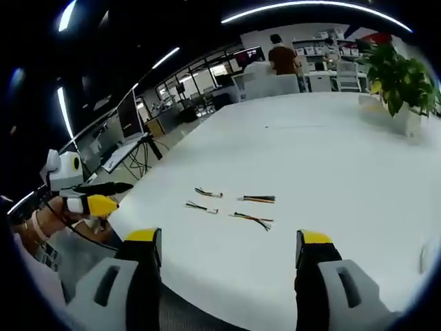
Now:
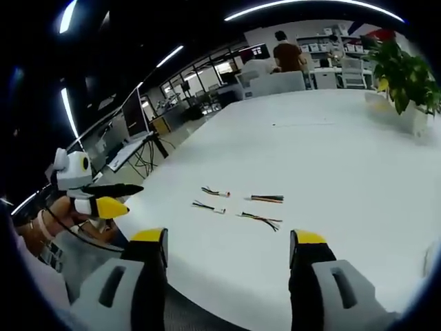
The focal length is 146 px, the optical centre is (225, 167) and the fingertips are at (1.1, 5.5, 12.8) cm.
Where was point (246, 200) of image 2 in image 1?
[239, 200]
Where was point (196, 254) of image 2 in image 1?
[189, 254]
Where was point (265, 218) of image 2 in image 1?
[257, 218]
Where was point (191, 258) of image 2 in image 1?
[184, 258]
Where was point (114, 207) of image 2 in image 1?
[104, 205]
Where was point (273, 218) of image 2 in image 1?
[265, 217]
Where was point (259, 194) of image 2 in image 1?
[251, 194]
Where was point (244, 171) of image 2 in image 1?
[237, 172]
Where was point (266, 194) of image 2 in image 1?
[258, 195]
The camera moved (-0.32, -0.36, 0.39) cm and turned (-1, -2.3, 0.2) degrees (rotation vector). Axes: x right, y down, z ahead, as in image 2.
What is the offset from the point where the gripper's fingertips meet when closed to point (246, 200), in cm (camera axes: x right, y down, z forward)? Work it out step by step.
In image 1: (239, 200)
Lens distortion: small
With the camera's turn undone = (239, 200) rotated by (1, 2.3, -0.2) degrees = (245, 197)
Shift in y = 197 - 200 = -3 px, too small to triangulate
Depth: about 30.0 cm
Right of the camera: about 4.6 cm
Down from the camera: about 6.9 cm
Offset = (right, down, depth) - fingertips = (4.6, 6.9, 30.0) - (1.1, 5.5, 12.8) = (3.5, 1.4, 17.2) cm
Between the fingers? no
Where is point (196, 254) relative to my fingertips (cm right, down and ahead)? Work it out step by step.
In image 1: (189, 254)
Lens distortion: too large to triangulate
Depth: about 23.4 cm
Right of the camera: about -5.3 cm
Down from the camera: about 16.3 cm
Offset = (right, down, depth) - fingertips = (-5.3, 16.3, 23.4) - (1.1, 5.5, 12.8) = (-6.4, 10.8, 10.6) cm
Between the fingers? no
